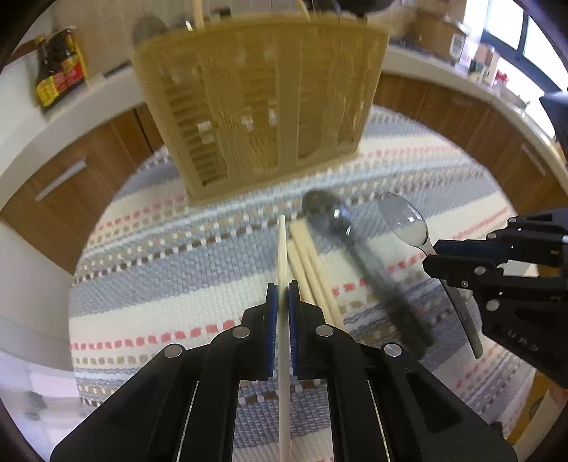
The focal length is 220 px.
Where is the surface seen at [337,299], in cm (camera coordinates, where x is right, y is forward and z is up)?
(3.8, 14.6, -4.5)

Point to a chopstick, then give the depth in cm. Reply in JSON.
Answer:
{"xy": [282, 249], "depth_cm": 15.2}

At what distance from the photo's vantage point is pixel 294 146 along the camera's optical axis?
0.17 meters

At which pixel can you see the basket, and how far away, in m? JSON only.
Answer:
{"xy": [256, 107], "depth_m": 0.125}

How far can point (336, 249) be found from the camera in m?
0.17

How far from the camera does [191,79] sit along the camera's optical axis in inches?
3.58

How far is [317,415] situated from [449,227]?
0.20 metres

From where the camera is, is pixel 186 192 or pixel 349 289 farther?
pixel 186 192

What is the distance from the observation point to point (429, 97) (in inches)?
14.48

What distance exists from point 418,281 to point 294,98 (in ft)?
0.55

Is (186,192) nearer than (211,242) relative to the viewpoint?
No

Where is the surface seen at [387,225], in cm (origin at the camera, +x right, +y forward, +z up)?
(9.1, 17.5, 0.9)

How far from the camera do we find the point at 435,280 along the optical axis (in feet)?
0.49

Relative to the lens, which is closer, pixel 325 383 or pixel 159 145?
pixel 325 383

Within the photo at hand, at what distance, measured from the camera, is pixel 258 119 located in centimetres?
13.5

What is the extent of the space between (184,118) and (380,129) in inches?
9.57

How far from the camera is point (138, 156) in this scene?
265 mm

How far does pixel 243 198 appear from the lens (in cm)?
18.9

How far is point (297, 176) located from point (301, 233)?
0.06 meters
